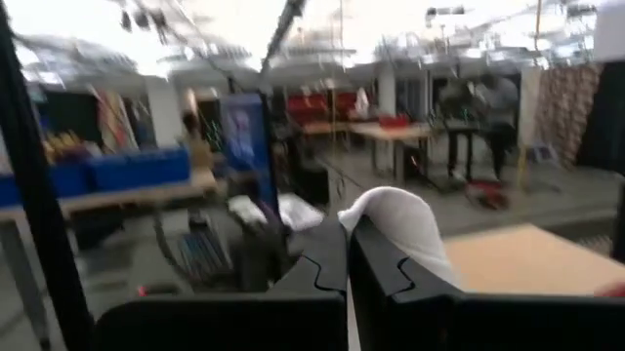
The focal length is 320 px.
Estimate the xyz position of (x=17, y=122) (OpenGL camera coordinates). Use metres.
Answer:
(-0.478, 0.088, -0.502)

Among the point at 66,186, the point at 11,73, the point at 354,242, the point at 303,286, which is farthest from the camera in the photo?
the point at 66,186

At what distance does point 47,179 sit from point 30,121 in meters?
0.10

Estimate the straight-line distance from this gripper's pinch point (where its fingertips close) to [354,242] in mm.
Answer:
25

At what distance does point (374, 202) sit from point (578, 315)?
0.222 ft

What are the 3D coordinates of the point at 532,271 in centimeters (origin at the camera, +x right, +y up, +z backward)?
(74.4, -32.5, -107.9)

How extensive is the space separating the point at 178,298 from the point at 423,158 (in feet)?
16.87

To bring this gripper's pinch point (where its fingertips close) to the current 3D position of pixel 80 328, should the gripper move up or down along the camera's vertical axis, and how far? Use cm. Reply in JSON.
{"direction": "down", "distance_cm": 25.5}

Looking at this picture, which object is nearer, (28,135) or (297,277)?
(297,277)

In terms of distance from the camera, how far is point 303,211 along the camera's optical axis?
1.42 meters

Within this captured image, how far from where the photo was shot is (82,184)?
1900mm

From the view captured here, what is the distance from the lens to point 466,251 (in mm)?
1255

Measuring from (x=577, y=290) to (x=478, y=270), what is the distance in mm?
276

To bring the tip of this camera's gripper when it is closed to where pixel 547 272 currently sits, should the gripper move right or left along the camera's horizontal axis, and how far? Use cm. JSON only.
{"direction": "right", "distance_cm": 77.4}

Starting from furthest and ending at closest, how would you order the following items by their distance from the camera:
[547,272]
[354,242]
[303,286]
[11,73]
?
[547,272]
[11,73]
[354,242]
[303,286]

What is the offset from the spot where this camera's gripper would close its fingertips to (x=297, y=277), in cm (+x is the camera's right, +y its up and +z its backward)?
(-1.4, -0.2, 4.5)

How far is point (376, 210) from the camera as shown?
10.1 centimetres

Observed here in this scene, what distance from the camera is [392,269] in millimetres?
67

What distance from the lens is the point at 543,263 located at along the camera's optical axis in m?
1.12

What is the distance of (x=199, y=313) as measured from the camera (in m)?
0.04

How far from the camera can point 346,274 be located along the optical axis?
2.61 inches

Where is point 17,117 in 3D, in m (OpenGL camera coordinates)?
(-0.479, 0.096, -0.502)

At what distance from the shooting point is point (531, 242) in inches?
50.10

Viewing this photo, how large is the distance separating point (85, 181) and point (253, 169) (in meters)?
1.41

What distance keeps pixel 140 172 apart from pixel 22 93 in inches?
65.74

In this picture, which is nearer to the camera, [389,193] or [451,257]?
[389,193]

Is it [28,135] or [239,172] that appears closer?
[28,135]
